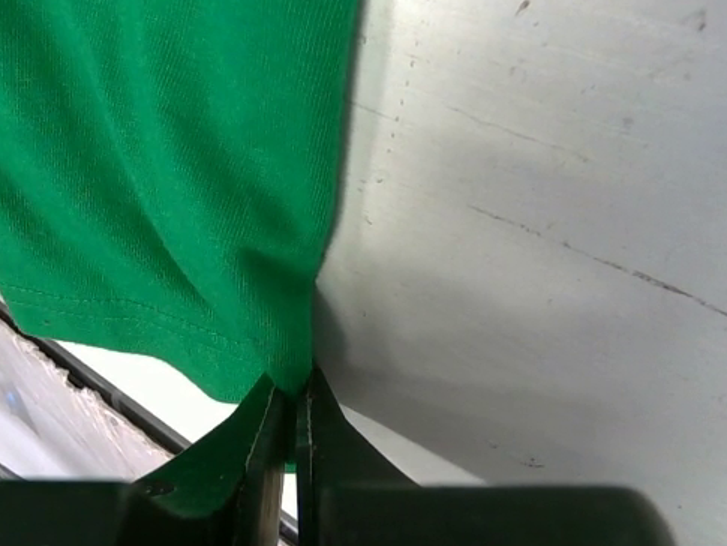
> In this picture, how far from the camera is point (162, 290) in inches? Roughly is fine.
6 inches.
> Need to know if point (436, 306) is further from the camera than point (38, 347).
No.
> Is the gap between the camera and point (138, 216) smaller than 4.5 inches?
No.
> Estimate how far point (342, 42) lies from point (162, 290) in the physical scene. In inches, please. Roughly is fine.
4 inches.
> Point (442, 333) — depth in inches? Roughly is fine.
4 inches.
> Compute the depth of point (342, 42) in camera coordinates. In inches, please. Roughly is fine.
3 inches.
> If you measured straight from point (436, 306) to point (140, 248) with a ruler, what would you get in inches? Roughly is fine.
3 inches.
> How far does the camera sit from point (140, 248) in inches? Roughly is fine.
6 inches.
